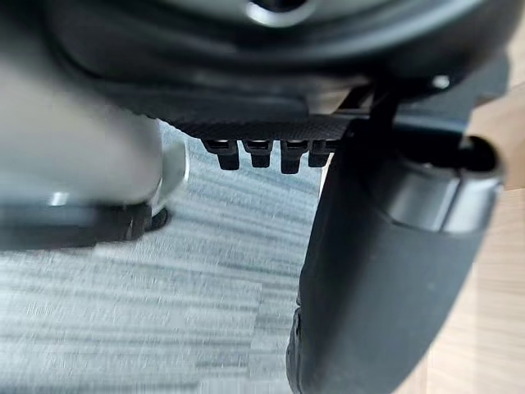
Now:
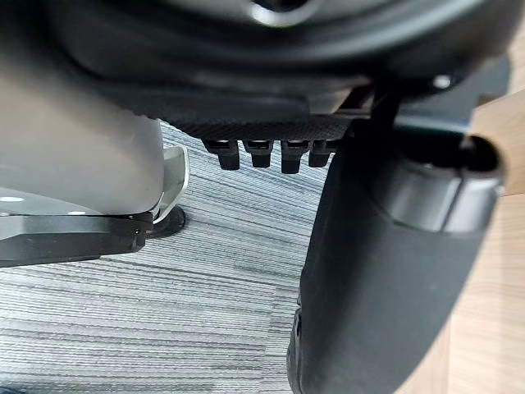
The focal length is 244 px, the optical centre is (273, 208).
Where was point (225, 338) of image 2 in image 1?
[210, 336]
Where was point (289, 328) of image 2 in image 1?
[276, 325]
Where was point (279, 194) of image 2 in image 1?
[265, 191]
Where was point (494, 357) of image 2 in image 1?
[471, 348]
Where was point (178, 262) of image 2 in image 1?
[160, 259]
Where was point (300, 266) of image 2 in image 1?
[286, 262]
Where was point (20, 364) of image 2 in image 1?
out of view
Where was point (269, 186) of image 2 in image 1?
[255, 182]
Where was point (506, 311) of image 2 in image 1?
[482, 304]
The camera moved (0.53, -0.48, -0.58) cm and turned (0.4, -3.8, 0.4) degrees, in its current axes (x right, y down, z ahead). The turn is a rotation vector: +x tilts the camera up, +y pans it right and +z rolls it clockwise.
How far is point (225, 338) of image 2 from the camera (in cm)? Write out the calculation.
In image 1: (210, 336)
Lens distortion: small
Without the rotation = (210, 336) rotated by (-0.4, 3.8, -0.4) degrees = (228, 337)
Disparity in x = 228 − 225 = 3 px, too small to triangulate
Estimated depth ≈ 46.0 cm
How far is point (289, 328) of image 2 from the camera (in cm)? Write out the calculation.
In image 1: (276, 325)
Lens distortion: small
Without the rotation = (276, 325) rotated by (-0.4, 3.8, -0.4) degrees = (293, 327)
Disparity in x = 293 − 289 = 4 px, too small to triangulate
Estimated depth ≈ 51.6 cm
